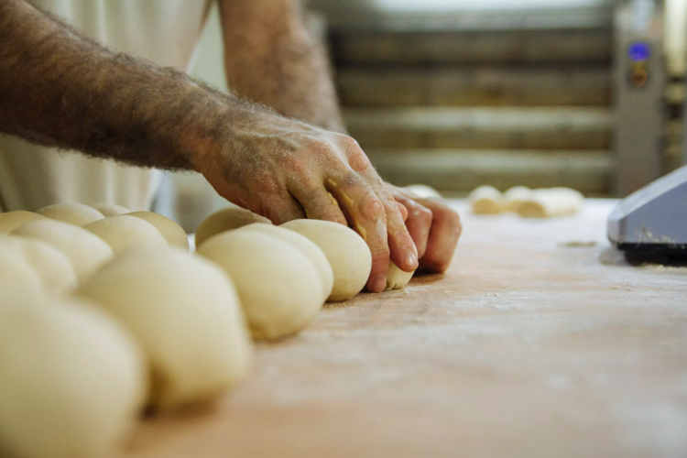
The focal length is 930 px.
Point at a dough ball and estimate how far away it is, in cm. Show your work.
Location: (178, 321)
Opposite edges: (123, 255), (231, 385)
Apparent size = sqrt((231 - 123)^2 + (385 - 255)^2) = 169 px
Actual size: about 8.5 cm
Depth = focal length * actual size / apparent size = 930 * 8.5 / 169 = 46.8 cm
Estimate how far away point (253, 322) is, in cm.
54.7
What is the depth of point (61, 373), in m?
0.416
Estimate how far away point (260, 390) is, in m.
0.486
